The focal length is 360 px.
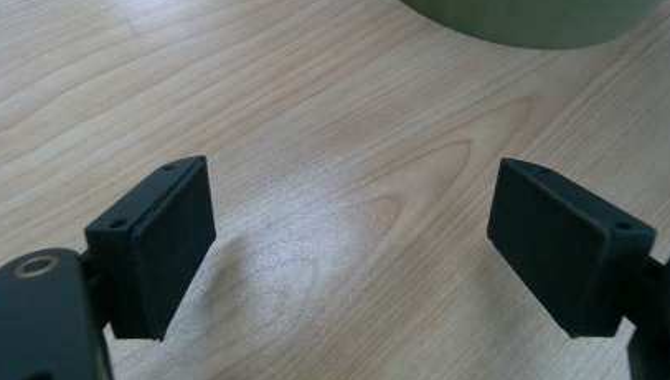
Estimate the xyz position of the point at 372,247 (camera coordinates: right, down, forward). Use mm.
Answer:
(12, 19, 118)

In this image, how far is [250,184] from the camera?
0.413 feet

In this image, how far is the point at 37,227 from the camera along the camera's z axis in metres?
0.114

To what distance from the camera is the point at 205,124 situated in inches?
5.38

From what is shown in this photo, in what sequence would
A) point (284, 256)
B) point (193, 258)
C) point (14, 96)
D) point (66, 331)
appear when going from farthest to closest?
1. point (14, 96)
2. point (284, 256)
3. point (193, 258)
4. point (66, 331)

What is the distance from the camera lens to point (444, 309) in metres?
0.110

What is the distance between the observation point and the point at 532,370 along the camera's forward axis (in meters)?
0.103

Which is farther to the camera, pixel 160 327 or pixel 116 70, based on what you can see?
pixel 116 70

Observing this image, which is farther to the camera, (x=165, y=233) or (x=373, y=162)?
(x=373, y=162)

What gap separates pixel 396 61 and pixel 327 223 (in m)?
0.083

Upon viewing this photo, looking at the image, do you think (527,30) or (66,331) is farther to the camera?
(527,30)

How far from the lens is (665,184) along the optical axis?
0.450ft

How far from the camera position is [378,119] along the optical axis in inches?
5.61

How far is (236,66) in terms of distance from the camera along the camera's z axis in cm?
15.1

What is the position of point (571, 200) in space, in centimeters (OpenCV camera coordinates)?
(5.0, 0.2, 7.5)

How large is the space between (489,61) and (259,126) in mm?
107

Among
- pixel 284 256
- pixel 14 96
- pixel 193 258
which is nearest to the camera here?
pixel 193 258

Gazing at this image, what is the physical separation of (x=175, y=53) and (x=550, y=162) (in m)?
0.160

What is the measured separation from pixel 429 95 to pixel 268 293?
0.335ft

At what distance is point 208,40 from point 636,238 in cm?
16.3

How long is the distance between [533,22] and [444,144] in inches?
2.83

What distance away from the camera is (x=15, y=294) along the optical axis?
0.061 m

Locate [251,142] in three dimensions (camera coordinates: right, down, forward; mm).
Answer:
(-31, -18, 134)
